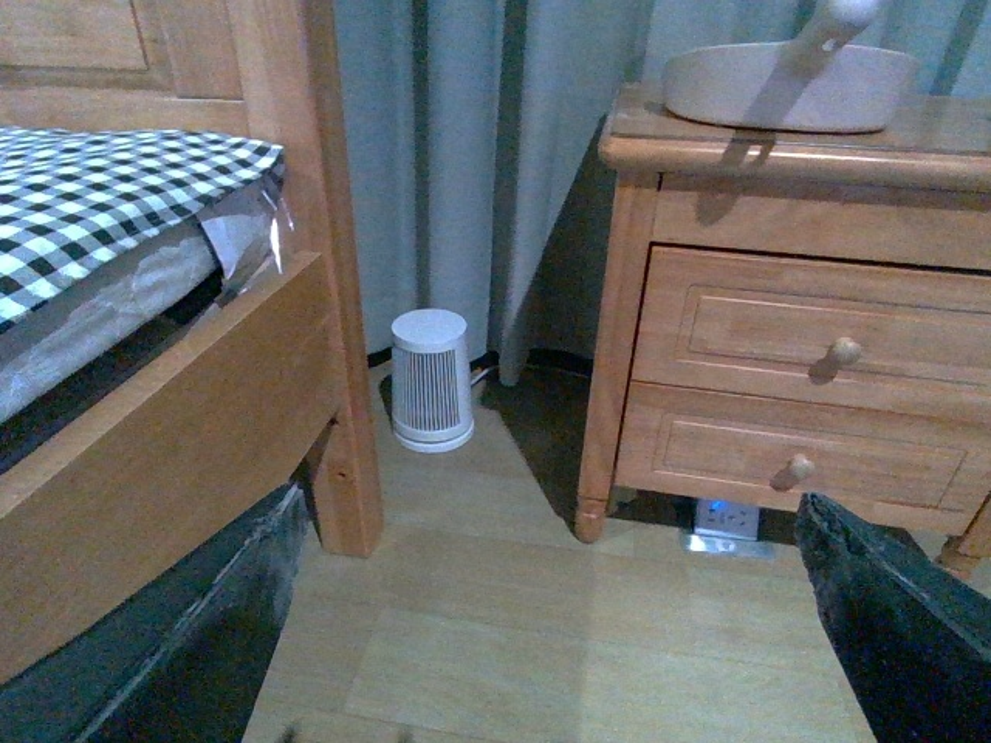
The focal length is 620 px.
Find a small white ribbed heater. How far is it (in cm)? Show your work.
Pixel: (429, 381)
Endpoints: (425, 308), (434, 452)
Size in the image = sqrt((434 - 425)^2 + (452 - 308)^2) = 144 px
Real size ≈ 21.8 cm
Distance from the camera = focal length * real size / size in the image = 620 * 21.8 / 144 = 93.9 cm
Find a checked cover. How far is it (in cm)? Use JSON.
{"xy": [93, 194], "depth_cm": 34.0}
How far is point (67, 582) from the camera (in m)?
0.283
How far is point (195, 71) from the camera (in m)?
0.462
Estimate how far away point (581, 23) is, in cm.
78.4
